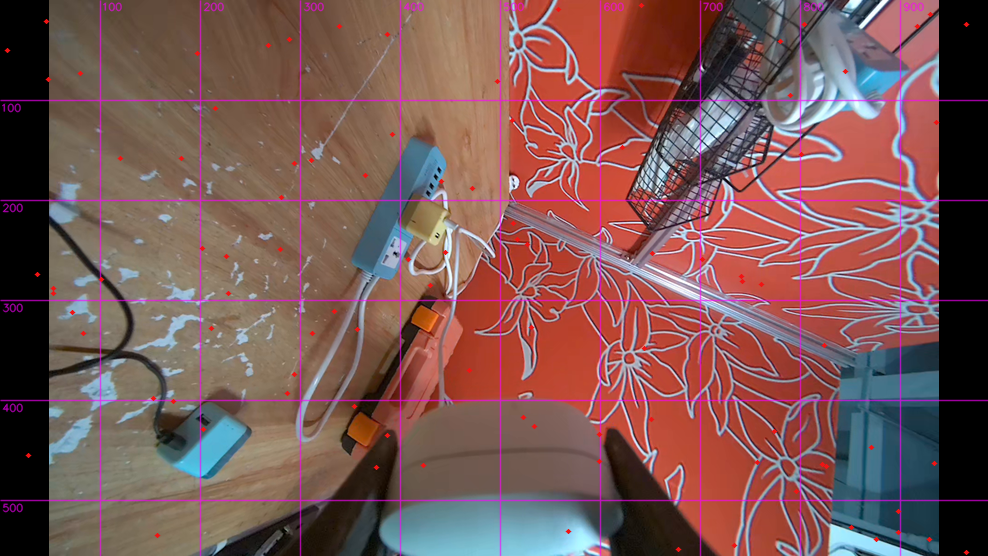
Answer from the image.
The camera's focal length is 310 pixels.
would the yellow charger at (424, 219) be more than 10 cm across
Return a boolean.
false
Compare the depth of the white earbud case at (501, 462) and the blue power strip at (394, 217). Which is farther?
blue power strip
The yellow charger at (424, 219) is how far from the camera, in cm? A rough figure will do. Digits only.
35
